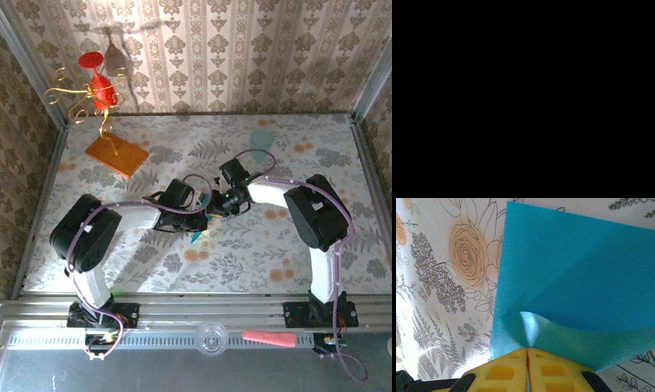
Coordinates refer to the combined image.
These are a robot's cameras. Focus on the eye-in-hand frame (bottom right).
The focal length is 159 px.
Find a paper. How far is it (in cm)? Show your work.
Pixel: (570, 278)
Edge pixels: (570, 359), (587, 217)
Span in pixels = sqrt((587 - 570)**2 + (359 - 217)**2) = 143 px
Actual span ~ 5.9 cm
Distance = focal length * actual span / span in pixels = 159 * 5.9 / 143 = 6.6 cm
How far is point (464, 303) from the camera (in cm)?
11.9
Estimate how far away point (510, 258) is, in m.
0.075
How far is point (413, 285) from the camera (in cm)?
17.3
